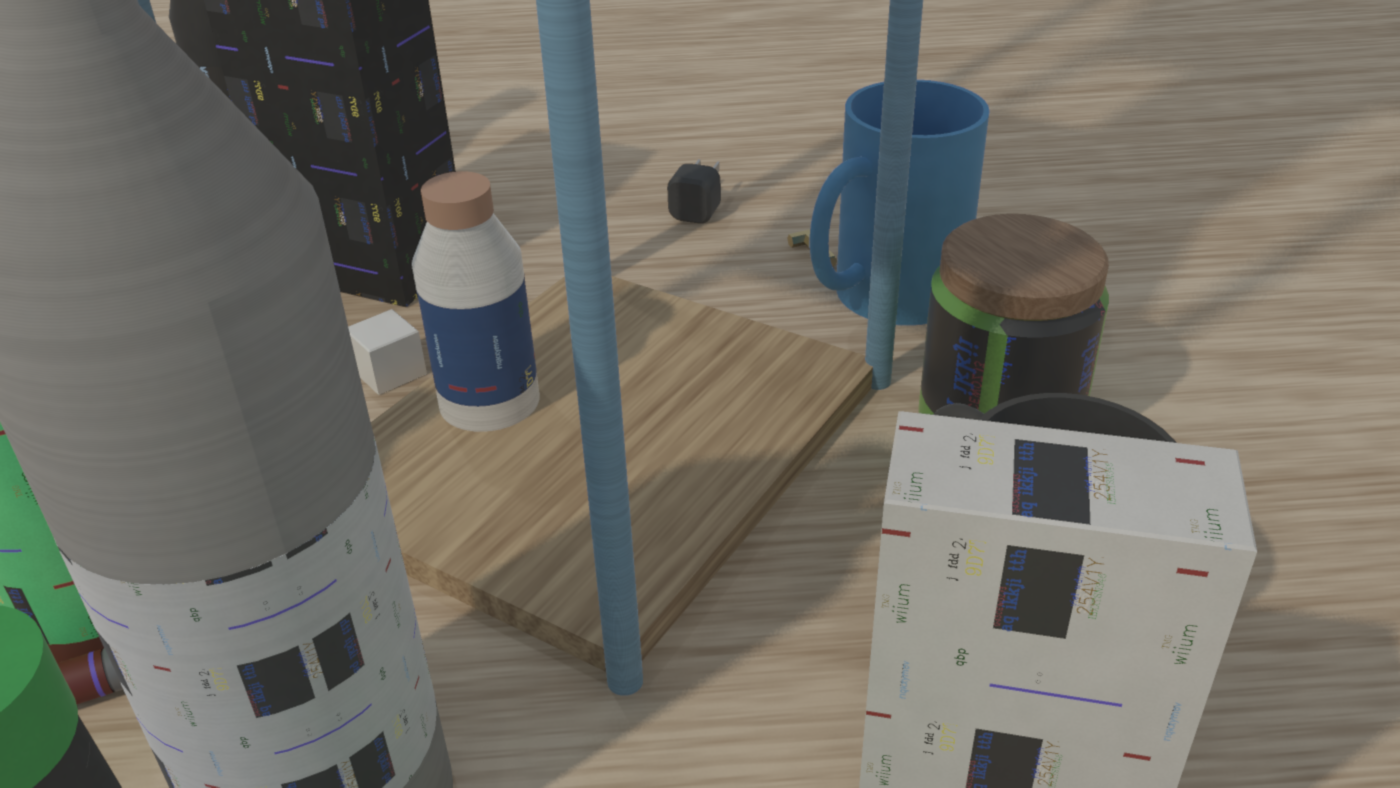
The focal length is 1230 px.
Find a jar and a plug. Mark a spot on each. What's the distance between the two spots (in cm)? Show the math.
Jar: pixel (1013, 312), depth: about 52.5 cm
Plug: pixel (694, 192), depth: about 76.1 cm
Gap across the image: about 16.4 cm
Depth gap = 76.1 - 52.5 = 23.6 cm
Distance = sqrt(gap across the image^2 + depth gap^2) = sqrt(16.4^2 + 23.6^2) = 28.7 cm
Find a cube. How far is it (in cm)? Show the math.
Position in the image: (387, 351)
Edge pixels: (374, 316), (401, 384)
Size in the image = sqrt((401 - 374)^2 + (384 - 316)^2) = 73 px
Real size: about 3.8 cm
Depth = focal length * real size / size in the image = 1230 * 3.8 / 73 = 64.0 cm
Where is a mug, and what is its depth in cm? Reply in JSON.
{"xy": [929, 193], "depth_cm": 62.9}
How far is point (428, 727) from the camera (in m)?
0.408
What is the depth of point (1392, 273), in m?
0.708
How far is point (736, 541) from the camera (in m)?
0.536
